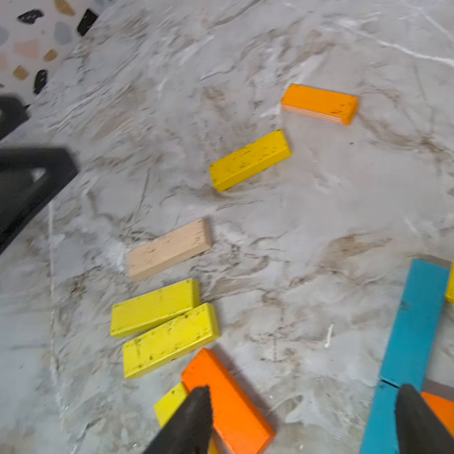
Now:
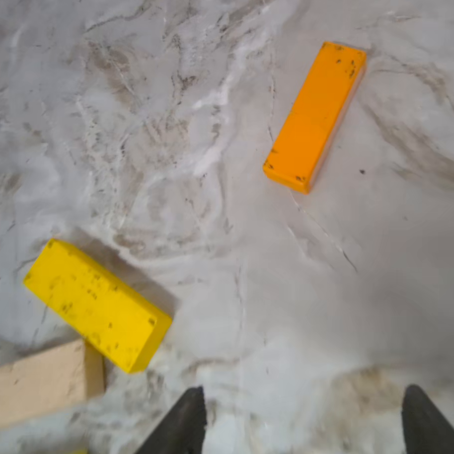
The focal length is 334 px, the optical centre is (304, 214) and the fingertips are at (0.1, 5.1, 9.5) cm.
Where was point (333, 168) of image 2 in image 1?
[335, 142]
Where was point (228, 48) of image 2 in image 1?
[281, 85]
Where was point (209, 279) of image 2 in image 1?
[266, 199]
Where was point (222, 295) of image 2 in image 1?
[273, 206]
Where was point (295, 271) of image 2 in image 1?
[312, 193]
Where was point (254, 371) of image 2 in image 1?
[288, 241]
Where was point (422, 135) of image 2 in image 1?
[385, 124]
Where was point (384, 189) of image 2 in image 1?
[363, 151]
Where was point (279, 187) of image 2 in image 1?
[306, 153]
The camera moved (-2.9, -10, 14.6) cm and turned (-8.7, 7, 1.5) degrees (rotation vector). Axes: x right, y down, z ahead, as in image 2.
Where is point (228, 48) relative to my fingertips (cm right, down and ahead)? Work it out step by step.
Same point in image 1: (281, 85)
Lens distortion: small, but non-square pixels can throw off triangulation
Depth by eye ≈ 23.5 cm
Right of the camera ≈ -5.3 cm
Down from the camera ≈ -10.9 cm
Offset = (right, down, depth) - fingertips = (-5.3, -10.9, 23.5) - (0.1, 5.1, 9.5) = (-5.4, -16.0, 14.0) cm
Would the fingertips close on that exact spot? no
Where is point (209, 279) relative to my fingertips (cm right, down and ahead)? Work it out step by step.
Same point in image 1: (266, 199)
Lens distortion: small
Corrected for the turn = (266, 199) rotated by (8.7, -7, -1.5) degrees = (222, 148)
Parallax in y = 148 - 279 = -131 px
Pixels from centre = 148 - 214 = -66 px
Depth = (focal length · move down - pixels from centre · move ahead) / parallax = (334 · (-10) - (-66) · 14.6) / (-131) = (-3340 - (-963.6)) / (-131) = -2376.4 / (-131) = 18.1 cm
Right of the camera ≈ -5.1 cm
Down from the camera ≈ 3.3 cm
Offset = (right, down, depth) - fingertips = (-5.1, 3.3, 18.1) - (0.1, 5.1, 9.5) = (-5.2, -1.8, 8.6) cm
Would the fingertips close on that exact spot? no
